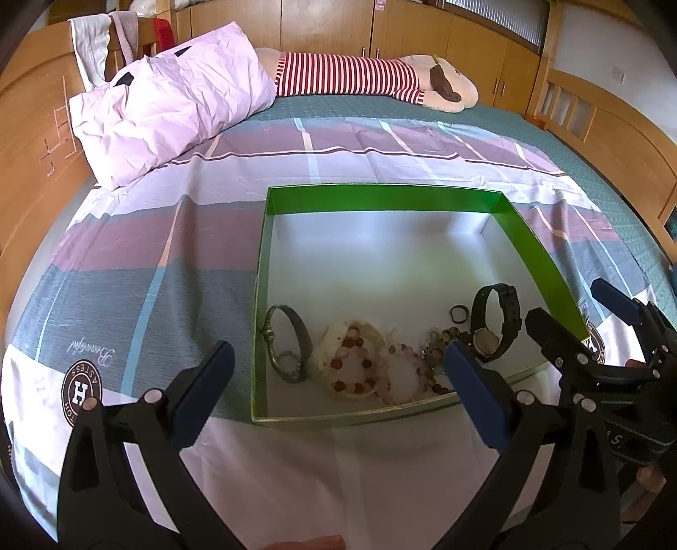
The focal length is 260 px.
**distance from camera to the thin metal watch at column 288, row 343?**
~21.4 cm

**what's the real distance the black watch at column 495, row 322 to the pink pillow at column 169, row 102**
~65.7 cm

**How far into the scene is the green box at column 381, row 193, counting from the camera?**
~25.5 cm

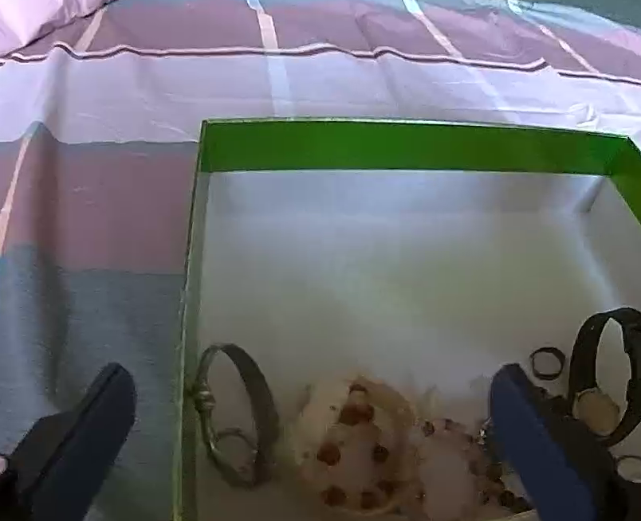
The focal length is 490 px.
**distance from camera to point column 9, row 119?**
~34.9 cm

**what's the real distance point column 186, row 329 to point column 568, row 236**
~26.7 cm

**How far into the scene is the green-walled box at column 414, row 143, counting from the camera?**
~26.3 cm

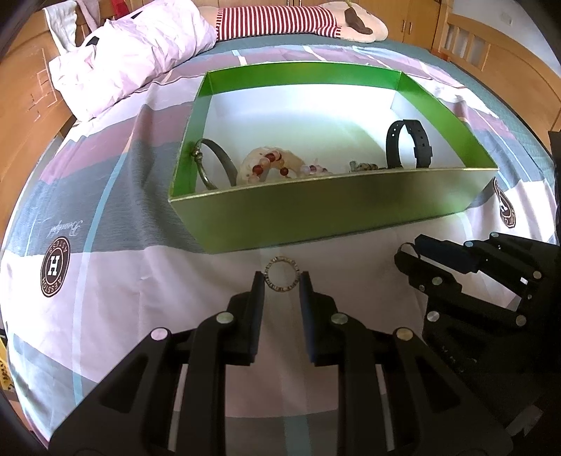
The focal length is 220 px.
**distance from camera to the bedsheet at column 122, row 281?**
~14.7 cm

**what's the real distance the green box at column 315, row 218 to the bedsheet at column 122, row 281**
~17.0 cm

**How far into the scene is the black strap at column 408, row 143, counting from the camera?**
~23.5 cm

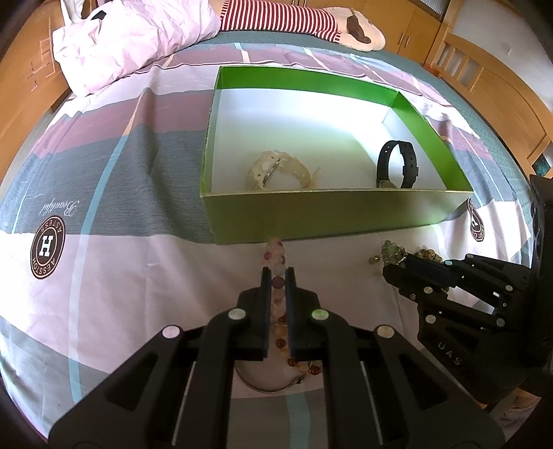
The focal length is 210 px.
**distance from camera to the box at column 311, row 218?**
~15.3 cm

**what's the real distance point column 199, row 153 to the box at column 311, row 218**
~15.2 cm

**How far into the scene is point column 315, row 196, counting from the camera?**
~12.8 cm

